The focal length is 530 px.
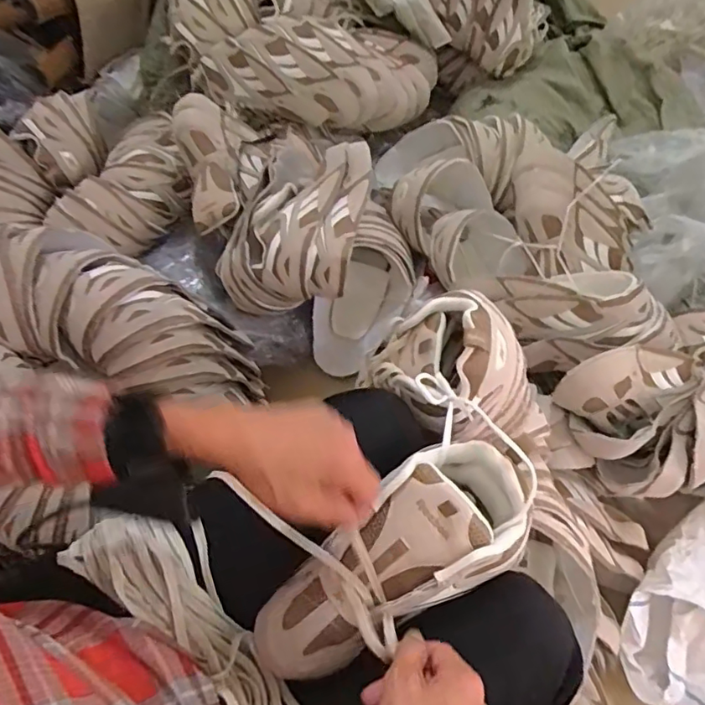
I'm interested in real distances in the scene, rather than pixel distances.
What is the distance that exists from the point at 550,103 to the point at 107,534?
1.246m

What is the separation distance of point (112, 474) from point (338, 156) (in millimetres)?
636

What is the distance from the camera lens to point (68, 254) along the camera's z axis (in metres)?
0.721

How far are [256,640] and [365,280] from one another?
26.08 inches

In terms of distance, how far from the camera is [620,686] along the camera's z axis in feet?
2.391

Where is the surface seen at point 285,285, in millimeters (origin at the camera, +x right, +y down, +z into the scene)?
(-101, -101, 814)

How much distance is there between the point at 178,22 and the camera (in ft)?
3.507

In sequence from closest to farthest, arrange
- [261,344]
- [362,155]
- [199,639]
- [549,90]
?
1. [199,639]
2. [362,155]
3. [261,344]
4. [549,90]

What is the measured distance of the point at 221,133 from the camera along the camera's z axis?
3.100 feet

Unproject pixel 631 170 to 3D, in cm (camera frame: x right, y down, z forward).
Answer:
(54.6, -35.5, 104.6)

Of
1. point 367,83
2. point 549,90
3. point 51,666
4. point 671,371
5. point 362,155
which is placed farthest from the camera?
point 549,90

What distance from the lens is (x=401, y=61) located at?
1250mm

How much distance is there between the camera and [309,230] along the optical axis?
0.783 meters

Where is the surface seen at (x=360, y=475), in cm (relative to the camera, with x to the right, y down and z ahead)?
(0.6, 8.5, 36.3)

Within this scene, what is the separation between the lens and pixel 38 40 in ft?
4.053

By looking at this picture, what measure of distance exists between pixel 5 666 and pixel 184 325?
512 mm

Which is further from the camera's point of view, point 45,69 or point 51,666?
point 45,69

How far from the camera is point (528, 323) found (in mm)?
816

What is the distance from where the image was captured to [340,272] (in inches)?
31.06

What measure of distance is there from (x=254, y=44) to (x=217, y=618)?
968 mm

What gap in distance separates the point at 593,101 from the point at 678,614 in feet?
3.664

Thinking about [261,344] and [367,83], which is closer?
[261,344]

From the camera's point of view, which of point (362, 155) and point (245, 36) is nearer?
point (362, 155)
